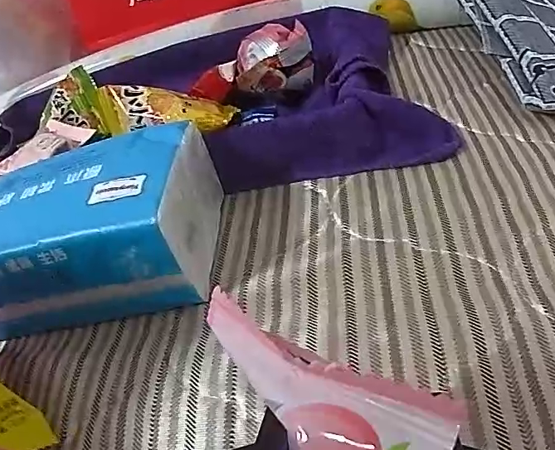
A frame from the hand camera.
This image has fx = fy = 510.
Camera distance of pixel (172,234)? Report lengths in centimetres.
Roughly 20.6 centimetres
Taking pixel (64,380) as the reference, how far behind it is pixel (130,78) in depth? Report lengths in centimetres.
Roughly 24.4 centimetres
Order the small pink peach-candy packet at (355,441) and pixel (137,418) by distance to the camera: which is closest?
The small pink peach-candy packet at (355,441)
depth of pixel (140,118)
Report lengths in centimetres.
Roughly 28.4 centimetres
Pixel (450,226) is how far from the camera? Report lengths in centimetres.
Roughly 23.1 centimetres
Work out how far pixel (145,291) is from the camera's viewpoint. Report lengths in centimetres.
Roughly 22.4 centimetres
